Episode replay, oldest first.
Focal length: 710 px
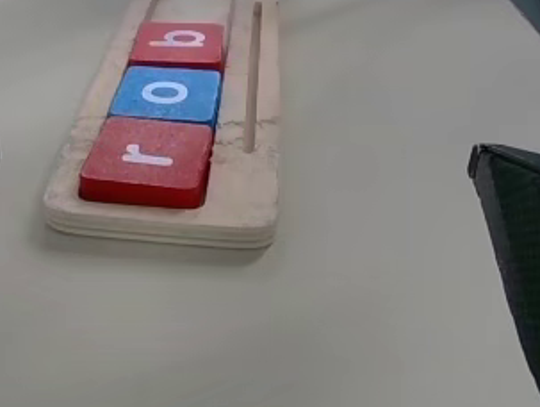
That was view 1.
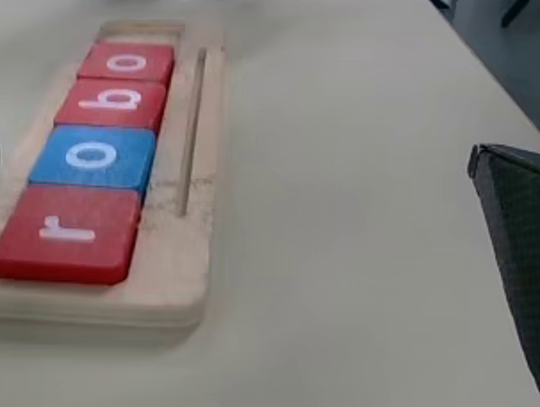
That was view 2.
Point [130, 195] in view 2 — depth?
Estimated at 17.3 centimetres.
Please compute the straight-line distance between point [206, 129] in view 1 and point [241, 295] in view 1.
The distance is about 5.0 centimetres.
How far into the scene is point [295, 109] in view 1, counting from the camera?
Estimated at 21.9 centimetres.
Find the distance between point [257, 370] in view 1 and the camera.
I'd say 14.0 centimetres.
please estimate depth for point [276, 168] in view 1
It's roughly 18.2 centimetres from the lens.
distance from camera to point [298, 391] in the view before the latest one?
Somewhere near 13.6 centimetres.
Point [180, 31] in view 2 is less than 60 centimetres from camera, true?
yes
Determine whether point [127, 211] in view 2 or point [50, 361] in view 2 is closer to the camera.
Point [50, 361] in view 2 is the nearer one.
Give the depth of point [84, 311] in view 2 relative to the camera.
Looks like 15.0 centimetres.
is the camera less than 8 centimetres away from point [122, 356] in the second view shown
no
